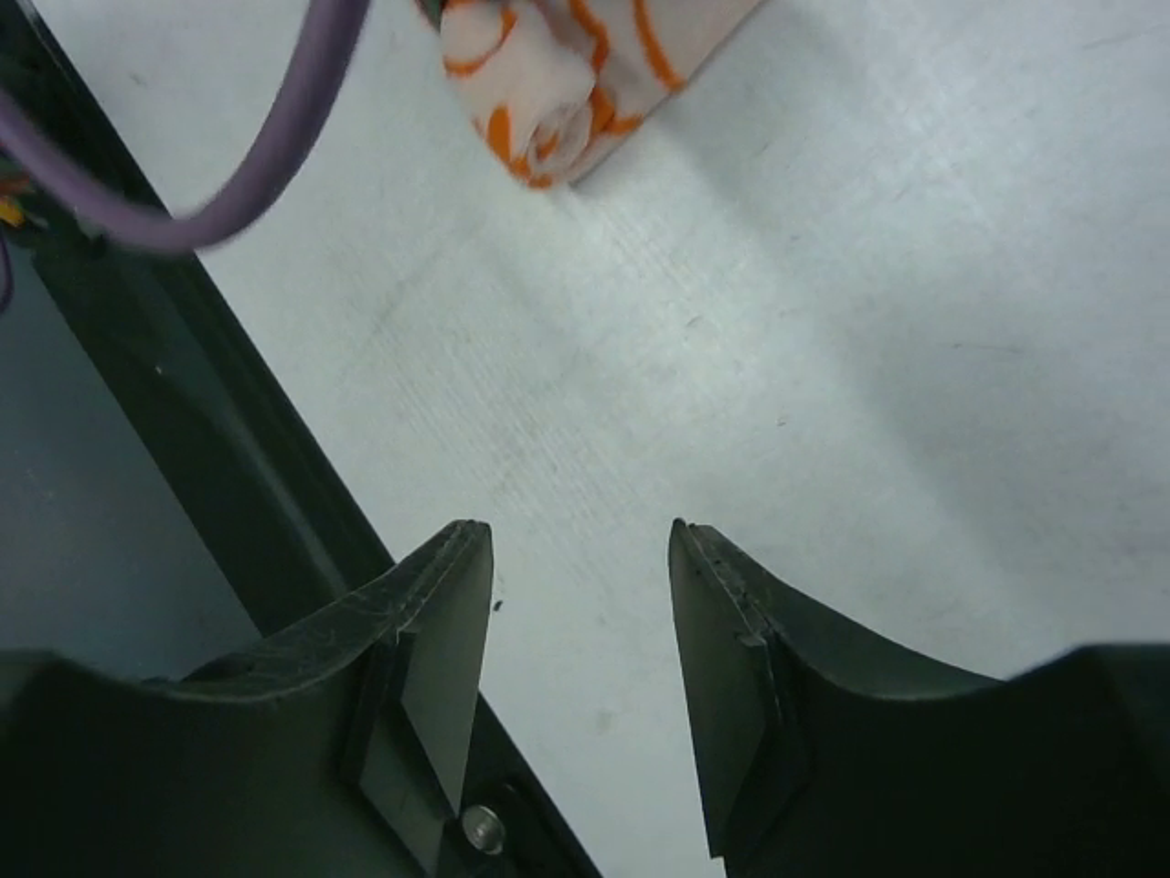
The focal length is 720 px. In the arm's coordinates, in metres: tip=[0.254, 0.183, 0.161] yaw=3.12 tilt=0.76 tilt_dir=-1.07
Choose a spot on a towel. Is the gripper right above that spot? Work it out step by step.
Towel: pixel (567, 74)
Going straight down, the gripper lands at: (744, 401)
Offset right in the image ≈ -0.064 m
Offset up in the image ≈ 0.122 m
Image right, in the arm's axes = (cos(yaw), sin(yaw)) = (cos(3.12), sin(3.12)) = (-1.000, 0.022)
Image up, in the arm's axes = (-sin(yaw), cos(yaw)) = (-0.022, -1.000)
Move = offset right × image right + offset up × image up = -0.064 × (-1.000, 0.022) + 0.122 × (-0.022, -1.000) = (0.061, -0.123) m
Target = tip + move = (0.254, 0.183) + (0.061, -0.123) = (0.315, 0.060) m
Length of the move = √(0.061² + (-0.123)²) = 0.137 m
Lined up (within 0.02 m)? 0.137 ≥ 0.02, so no
